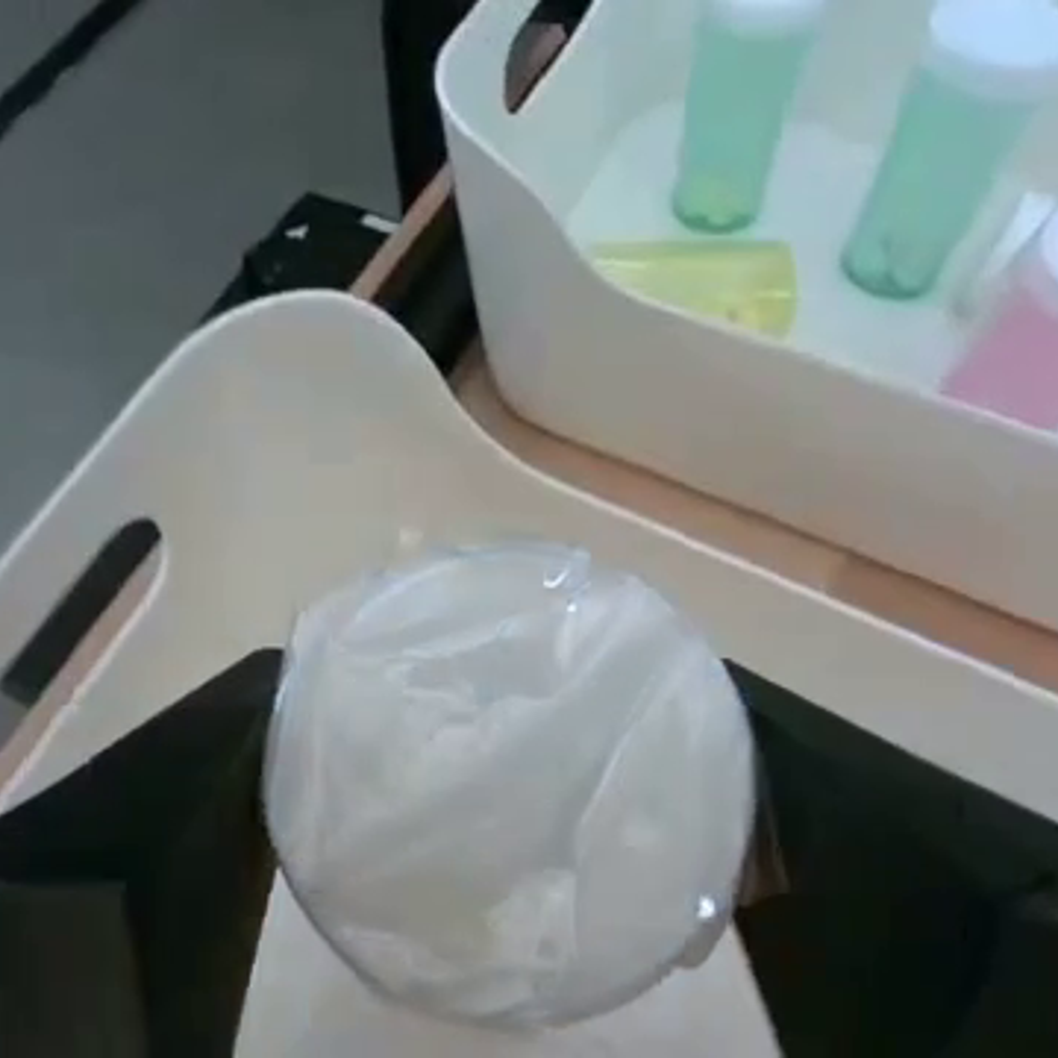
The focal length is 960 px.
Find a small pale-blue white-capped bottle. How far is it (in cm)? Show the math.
Position in the image: (727, 77)
Edge pixels: (685, 101), (786, 119)
Size in pixels = √((786 − 685)² + (119 − 101)²) = 103 px
Physical size ≈ 2.4 cm
Depth = focal length × physical size ÷ size in pixels = 960 × 2.4 ÷ 103 = 22.4 cm
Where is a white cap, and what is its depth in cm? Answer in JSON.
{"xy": [1000, 45], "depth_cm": 18.2}
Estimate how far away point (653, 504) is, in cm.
20.9
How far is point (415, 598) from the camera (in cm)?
9.0
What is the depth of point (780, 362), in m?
0.17
